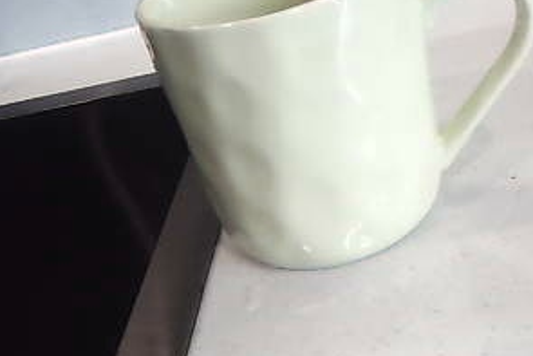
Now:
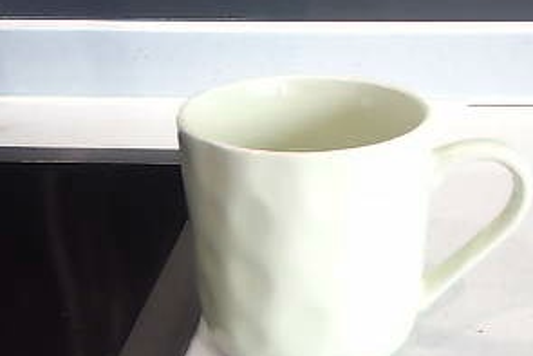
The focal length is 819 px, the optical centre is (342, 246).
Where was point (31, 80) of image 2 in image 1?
[26, 33]
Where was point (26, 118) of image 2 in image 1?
[29, 72]
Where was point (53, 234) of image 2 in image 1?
[77, 180]
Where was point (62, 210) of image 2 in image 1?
[80, 154]
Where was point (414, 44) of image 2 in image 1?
out of view
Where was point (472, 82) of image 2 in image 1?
out of view
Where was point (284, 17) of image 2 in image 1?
out of view
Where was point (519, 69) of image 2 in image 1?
out of view
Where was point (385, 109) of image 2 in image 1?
out of view
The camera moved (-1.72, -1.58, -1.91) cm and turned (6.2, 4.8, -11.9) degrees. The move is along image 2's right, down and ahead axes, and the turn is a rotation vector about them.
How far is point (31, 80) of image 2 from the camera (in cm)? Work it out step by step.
In image 1: (26, 33)
Lens distortion: small
With the camera's turn undone = (26, 33) rotated by (-6.2, -4.8, 11.9) degrees = (-3, 52)
Shift in x = -3 − 31 = -34 px
Pixels from centre = -3 − 342 = -345 px
Depth = (focal length × move right − pixels from centre × move ahead) / shift = (819 × (-1.72) − (-345) × (-1.91)) / (-34) = (-1408.68 − 658.95) / (-34) = -2067.63 / (-34) = 60.8 cm
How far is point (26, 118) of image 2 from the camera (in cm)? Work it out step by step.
In image 1: (29, 72)
Lens distortion: small
With the camera's turn undone = (29, 72) rotated by (-6.2, -4.8, 11.9) degrees = (-10, 90)
Shift in x = -10 − 26 = -36 px
Pixels from centre = -10 − 342 = -352 px
Depth = (focal length × move right − pixels from centre × move ahead) / shift = (819 × (-1.72) − (-352) × (-1.91)) / (-36) = (-1408.68 − 672.32) / (-36) = -2081 / (-36) = 57.8 cm
